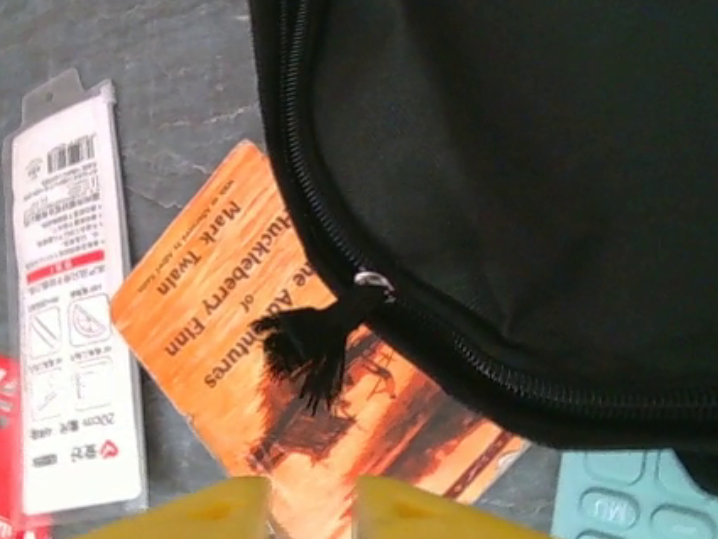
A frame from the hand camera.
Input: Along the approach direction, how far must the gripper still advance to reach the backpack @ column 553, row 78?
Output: 99 mm
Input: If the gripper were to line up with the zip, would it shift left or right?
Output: right
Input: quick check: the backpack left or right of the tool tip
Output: right
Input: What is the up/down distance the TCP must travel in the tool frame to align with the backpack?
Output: up 41 mm
